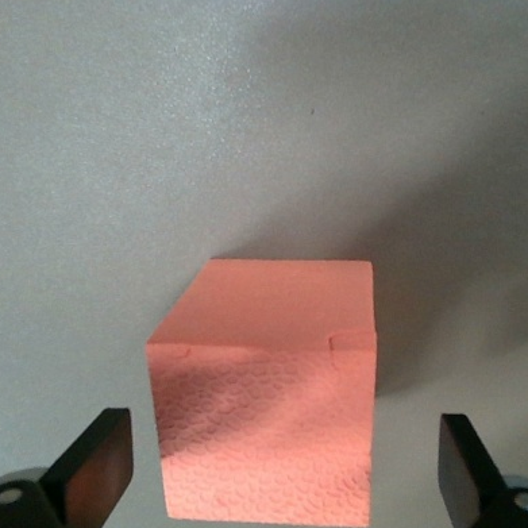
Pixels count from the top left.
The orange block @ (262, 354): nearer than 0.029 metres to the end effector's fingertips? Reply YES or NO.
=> NO
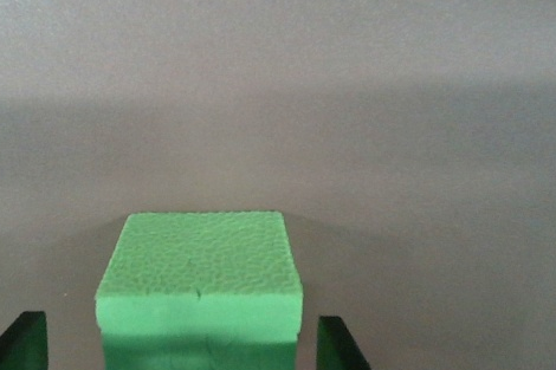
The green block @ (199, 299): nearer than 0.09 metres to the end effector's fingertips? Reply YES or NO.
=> YES
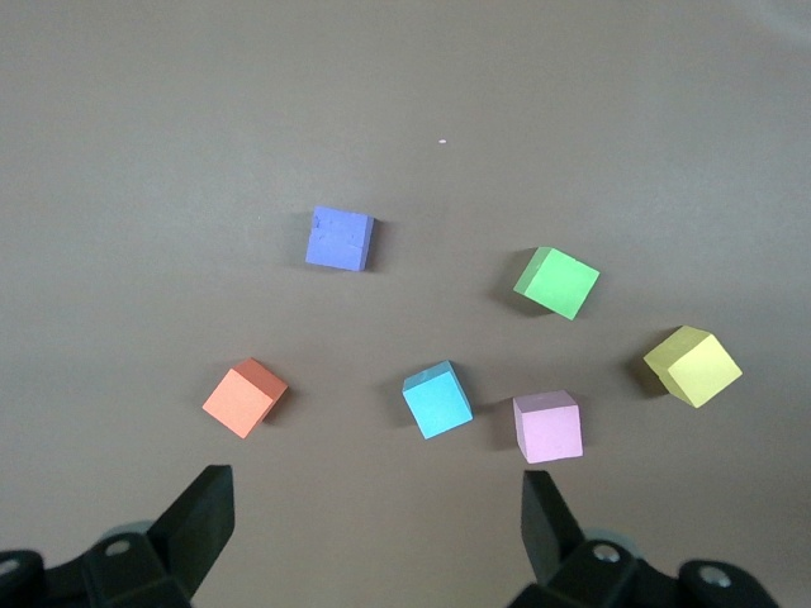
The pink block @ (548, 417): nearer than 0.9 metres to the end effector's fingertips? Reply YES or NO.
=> YES
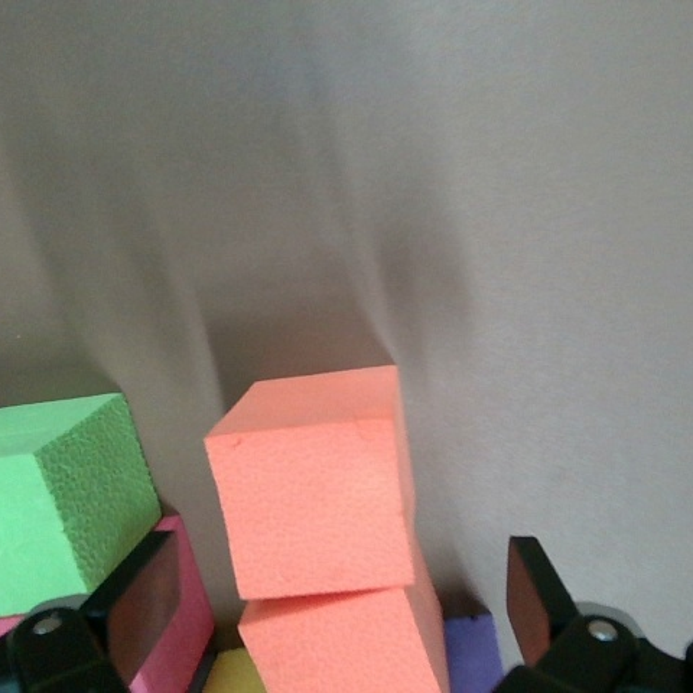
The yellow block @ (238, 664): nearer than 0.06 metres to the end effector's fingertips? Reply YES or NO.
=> NO
